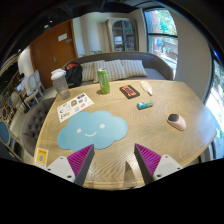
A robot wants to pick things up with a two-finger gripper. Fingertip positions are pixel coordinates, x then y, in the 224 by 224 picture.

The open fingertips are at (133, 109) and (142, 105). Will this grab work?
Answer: No

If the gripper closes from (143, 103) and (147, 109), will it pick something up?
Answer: Yes

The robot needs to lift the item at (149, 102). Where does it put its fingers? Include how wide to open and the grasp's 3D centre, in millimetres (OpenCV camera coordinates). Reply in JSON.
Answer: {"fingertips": [[135, 104], [141, 111]], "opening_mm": 57, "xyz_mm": [127, -20, 414]}

